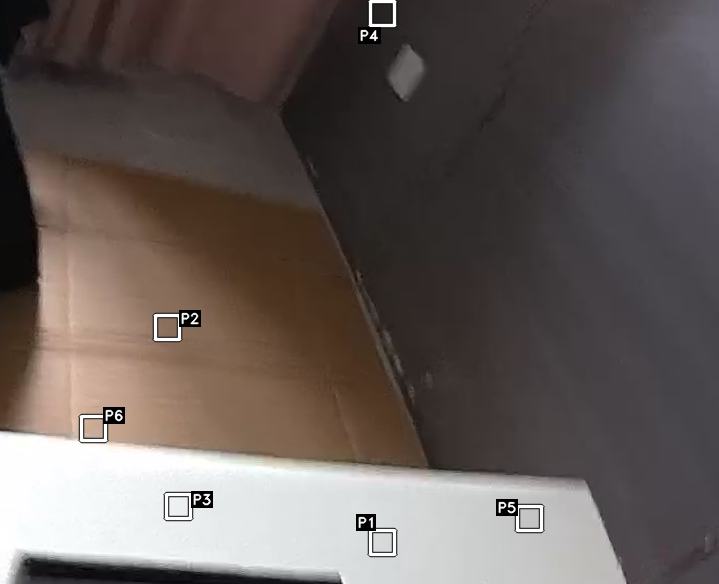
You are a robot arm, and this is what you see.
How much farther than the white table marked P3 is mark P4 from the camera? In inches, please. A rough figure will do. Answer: 45 inches.
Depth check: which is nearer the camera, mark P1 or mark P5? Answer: Should be mark P1.
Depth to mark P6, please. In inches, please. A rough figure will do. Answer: Depth: 30 inches.
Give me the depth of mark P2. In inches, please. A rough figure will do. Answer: Depth: 37 inches.
